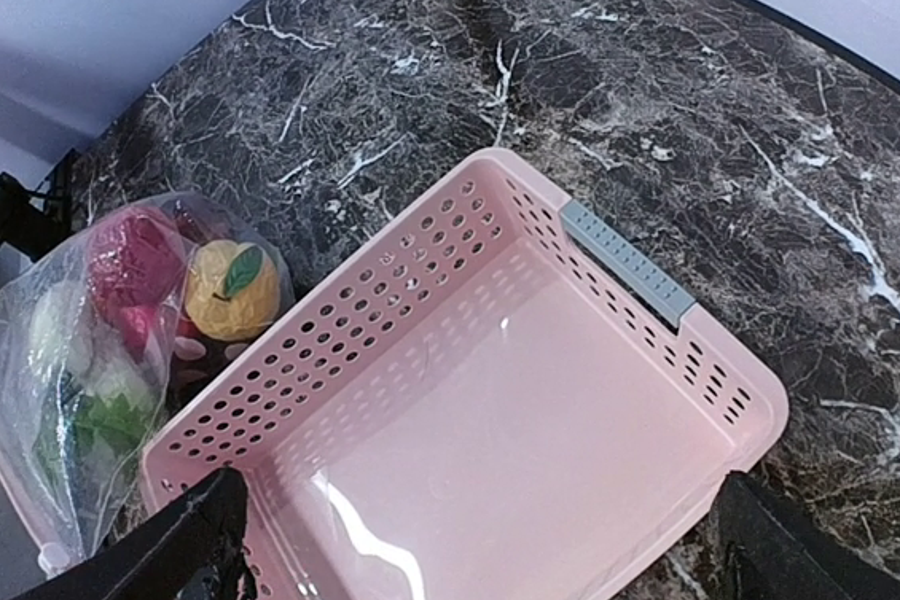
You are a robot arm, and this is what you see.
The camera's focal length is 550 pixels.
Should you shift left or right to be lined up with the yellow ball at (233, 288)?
Left.
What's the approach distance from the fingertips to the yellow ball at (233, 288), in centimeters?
22.9 cm.
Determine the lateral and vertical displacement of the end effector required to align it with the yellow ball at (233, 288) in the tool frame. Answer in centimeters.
16.6 cm left, 9.3 cm down.
